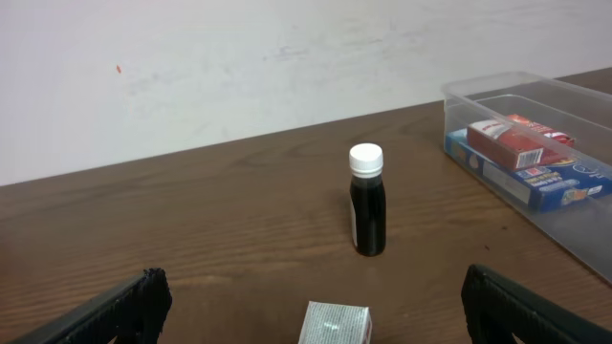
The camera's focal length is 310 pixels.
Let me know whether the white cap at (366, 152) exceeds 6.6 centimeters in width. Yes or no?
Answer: no
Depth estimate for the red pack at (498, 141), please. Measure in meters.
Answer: 0.355 meters or so.
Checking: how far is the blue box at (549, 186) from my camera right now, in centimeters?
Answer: The depth is 29.4 centimeters.
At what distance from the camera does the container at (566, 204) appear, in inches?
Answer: The depth is 11.0 inches.
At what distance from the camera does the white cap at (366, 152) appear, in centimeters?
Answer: Roughly 27.8 centimeters from the viewpoint.
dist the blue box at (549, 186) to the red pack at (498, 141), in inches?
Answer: The distance is about 3.1 inches.
